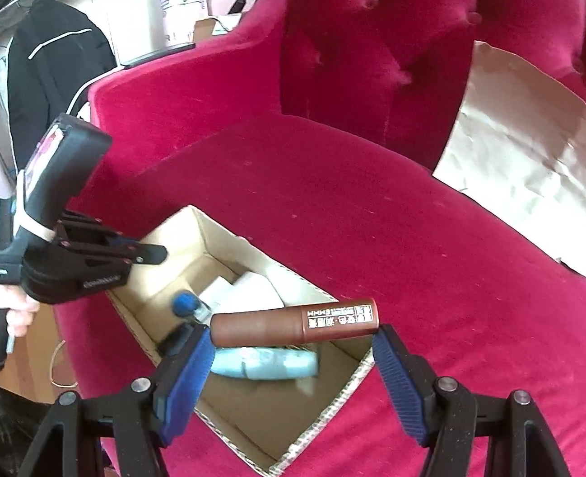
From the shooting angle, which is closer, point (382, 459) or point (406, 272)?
point (382, 459)

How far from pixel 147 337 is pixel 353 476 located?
21.0 centimetres

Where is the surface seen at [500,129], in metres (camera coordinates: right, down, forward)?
(0.292, -0.160, 0.289)

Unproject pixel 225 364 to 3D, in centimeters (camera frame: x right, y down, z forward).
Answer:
(-5.2, 9.4, 19.1)

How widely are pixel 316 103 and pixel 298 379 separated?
1.693 ft

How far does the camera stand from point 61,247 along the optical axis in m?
0.133

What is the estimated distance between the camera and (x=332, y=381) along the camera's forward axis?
0.194 metres

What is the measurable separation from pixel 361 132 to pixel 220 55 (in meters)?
0.315

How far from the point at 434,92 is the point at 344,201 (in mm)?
241

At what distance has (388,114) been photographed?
0.431 m

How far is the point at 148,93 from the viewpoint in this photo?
39.4 centimetres

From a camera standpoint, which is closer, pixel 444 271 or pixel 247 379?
pixel 247 379

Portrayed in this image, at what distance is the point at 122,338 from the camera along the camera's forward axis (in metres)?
0.225

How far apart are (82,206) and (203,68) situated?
33.6cm

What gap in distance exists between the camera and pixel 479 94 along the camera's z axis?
0.934ft

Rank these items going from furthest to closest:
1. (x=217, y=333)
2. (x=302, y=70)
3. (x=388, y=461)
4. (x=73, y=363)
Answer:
(x=302, y=70) > (x=73, y=363) > (x=388, y=461) > (x=217, y=333)

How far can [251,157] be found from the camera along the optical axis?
43.4 centimetres

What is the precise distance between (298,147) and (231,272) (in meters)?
0.266

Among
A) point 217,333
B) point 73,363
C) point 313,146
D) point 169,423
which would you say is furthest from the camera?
point 313,146

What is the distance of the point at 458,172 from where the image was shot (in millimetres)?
359

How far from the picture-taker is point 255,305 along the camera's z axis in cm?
21.9

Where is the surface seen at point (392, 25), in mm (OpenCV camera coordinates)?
(166, -368, 349)

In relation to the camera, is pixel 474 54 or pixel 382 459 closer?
pixel 382 459
